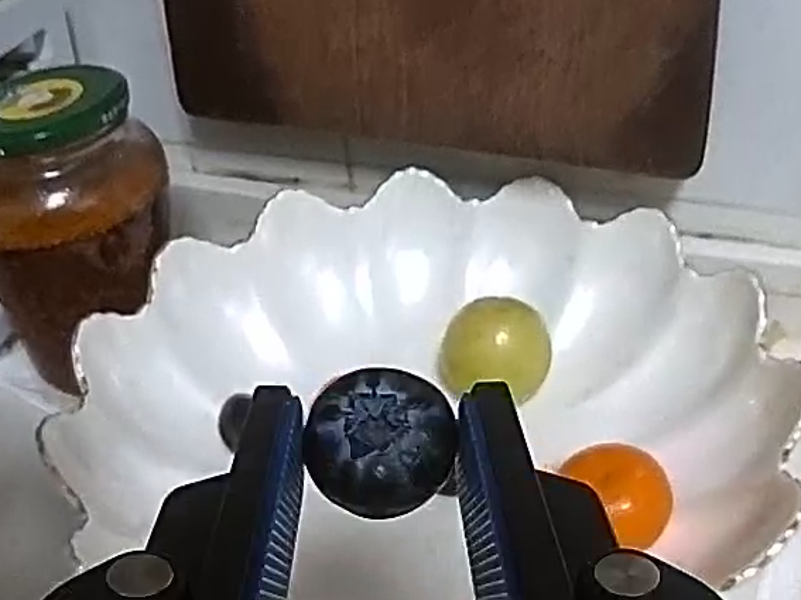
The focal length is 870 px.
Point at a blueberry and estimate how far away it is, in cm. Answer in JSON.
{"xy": [377, 444], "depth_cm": 11.3}
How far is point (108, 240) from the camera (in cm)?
36.4
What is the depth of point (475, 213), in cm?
42.6
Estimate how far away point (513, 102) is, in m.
0.38
